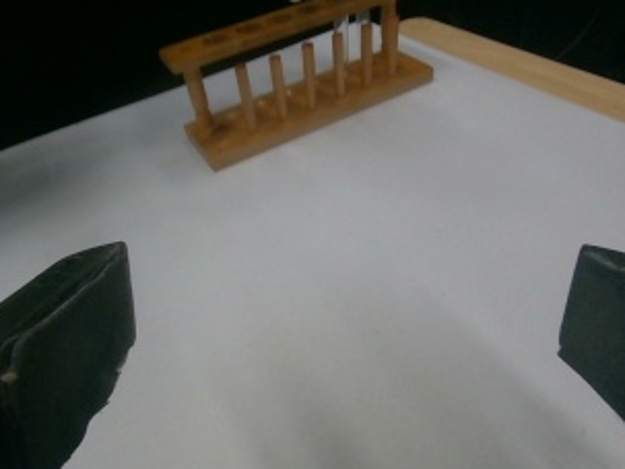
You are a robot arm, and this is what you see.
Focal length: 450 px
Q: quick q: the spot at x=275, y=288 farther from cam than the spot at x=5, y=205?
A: No
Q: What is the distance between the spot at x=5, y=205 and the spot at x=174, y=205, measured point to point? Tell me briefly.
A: Somewhere around 0.153 m.
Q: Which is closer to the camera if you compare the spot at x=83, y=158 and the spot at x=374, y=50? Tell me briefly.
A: It's the spot at x=83, y=158.
